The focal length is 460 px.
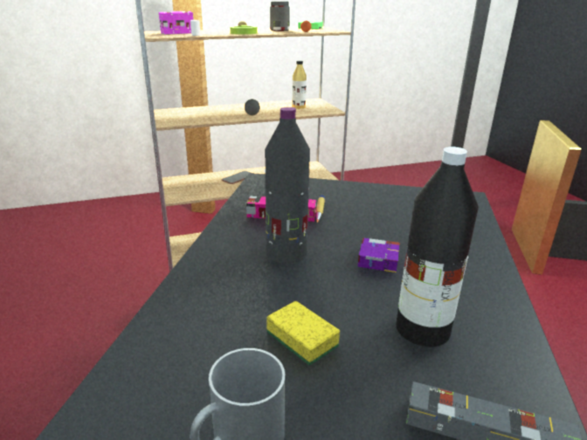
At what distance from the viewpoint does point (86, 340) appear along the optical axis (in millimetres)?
2043

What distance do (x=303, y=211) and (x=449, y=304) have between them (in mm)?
334

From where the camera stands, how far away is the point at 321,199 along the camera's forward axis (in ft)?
3.946

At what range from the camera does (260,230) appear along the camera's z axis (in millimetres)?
1082

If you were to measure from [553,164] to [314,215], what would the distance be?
6.246 ft

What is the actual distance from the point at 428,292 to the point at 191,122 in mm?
1331

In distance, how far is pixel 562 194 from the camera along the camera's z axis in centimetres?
238.7

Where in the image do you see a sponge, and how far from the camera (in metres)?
(303, 332), 0.714 metres

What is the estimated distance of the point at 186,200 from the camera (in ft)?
6.172

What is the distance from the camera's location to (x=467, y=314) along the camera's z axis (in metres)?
0.815

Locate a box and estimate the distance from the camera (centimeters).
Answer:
[378, 255], 93.4 centimeters

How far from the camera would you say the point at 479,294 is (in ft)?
2.853

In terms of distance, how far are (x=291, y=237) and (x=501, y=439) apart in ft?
1.633

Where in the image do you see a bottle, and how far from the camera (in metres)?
[286, 190], 0.878 metres

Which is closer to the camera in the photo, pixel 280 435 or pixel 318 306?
pixel 280 435

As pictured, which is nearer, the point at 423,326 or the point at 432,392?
the point at 432,392

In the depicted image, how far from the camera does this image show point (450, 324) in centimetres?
73.4

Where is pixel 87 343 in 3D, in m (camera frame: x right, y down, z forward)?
(-0.927, 0.557, 2.023)

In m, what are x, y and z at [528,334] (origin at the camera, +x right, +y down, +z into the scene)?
(0.386, 0.189, 0.772)

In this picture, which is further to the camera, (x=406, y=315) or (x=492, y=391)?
(x=406, y=315)
